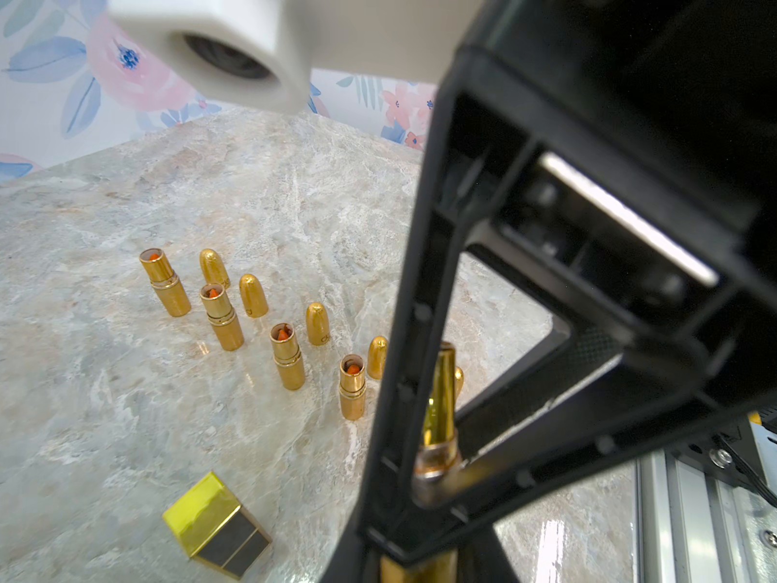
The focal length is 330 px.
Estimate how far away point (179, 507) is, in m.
0.142
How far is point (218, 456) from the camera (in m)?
0.226
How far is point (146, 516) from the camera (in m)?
0.199
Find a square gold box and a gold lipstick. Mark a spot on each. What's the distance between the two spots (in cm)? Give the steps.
Square gold box: at (220, 535), depth: about 14.2 cm
Gold lipstick: at (165, 280), depth: about 27.0 cm
Offset across the image: about 16.5 cm
Depth offset = 27.0 - 14.2 = 12.8 cm
Distance = sqrt(offset across the image^2 + depth offset^2) = sqrt(16.5^2 + 12.8^2) = 20.9 cm
